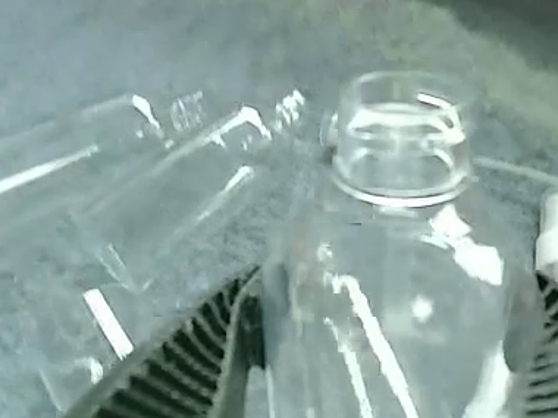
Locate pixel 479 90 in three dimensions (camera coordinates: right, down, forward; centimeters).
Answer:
(10.9, -6.4, 34.7)

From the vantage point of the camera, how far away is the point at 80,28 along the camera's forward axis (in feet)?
1.295

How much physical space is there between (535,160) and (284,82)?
0.456 ft

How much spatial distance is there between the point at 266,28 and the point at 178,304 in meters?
0.179

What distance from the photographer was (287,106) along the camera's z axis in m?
0.350

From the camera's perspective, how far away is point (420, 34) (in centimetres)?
37.6

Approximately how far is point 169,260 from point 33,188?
0.262 feet

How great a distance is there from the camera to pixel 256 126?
13.49 inches

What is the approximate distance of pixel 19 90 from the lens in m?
0.368

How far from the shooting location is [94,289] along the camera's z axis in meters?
0.295

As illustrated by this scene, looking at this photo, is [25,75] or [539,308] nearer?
[539,308]

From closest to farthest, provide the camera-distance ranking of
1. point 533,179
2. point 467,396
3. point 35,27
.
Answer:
point 467,396 < point 533,179 < point 35,27

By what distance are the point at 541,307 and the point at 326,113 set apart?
247mm

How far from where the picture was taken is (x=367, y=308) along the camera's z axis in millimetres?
108

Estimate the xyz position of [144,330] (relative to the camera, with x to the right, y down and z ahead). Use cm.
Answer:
(-5.4, 4.9, 28.2)

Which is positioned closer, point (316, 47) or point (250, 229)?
point (250, 229)

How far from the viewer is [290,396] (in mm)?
115
